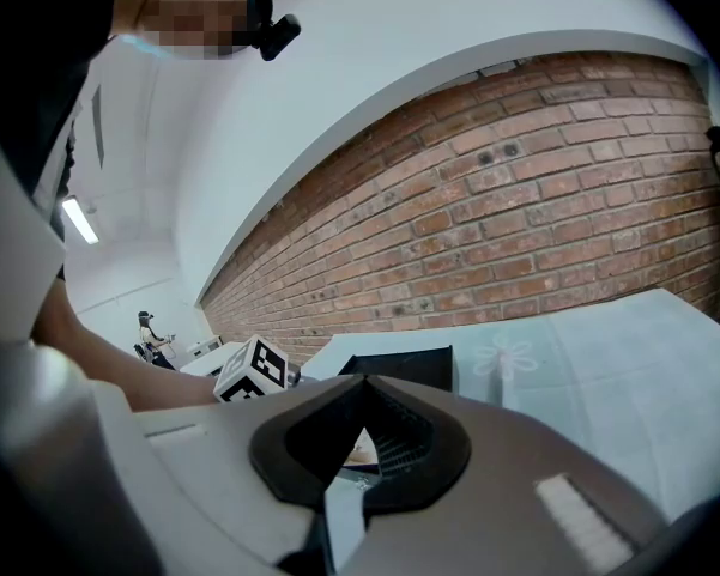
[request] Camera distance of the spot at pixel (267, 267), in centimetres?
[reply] 98.6
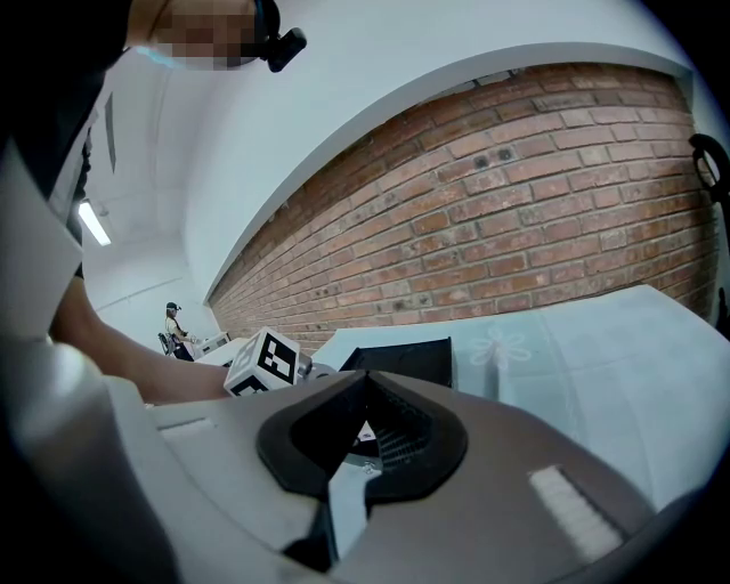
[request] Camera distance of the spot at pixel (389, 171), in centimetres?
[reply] 47.6
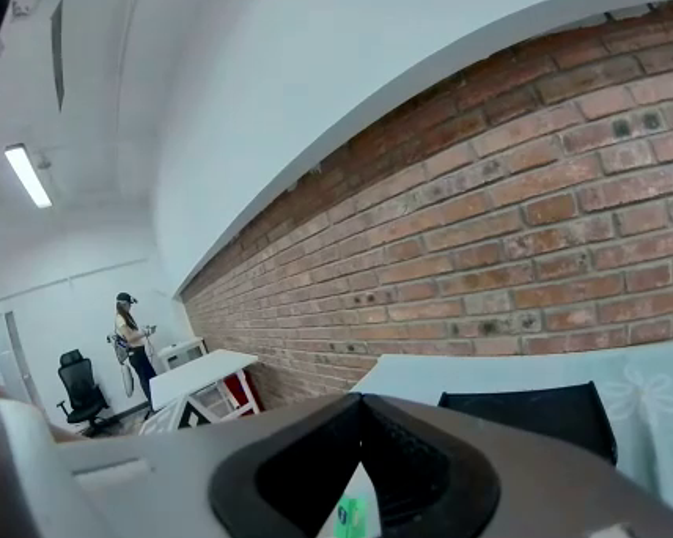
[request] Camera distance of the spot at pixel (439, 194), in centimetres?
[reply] 51.6
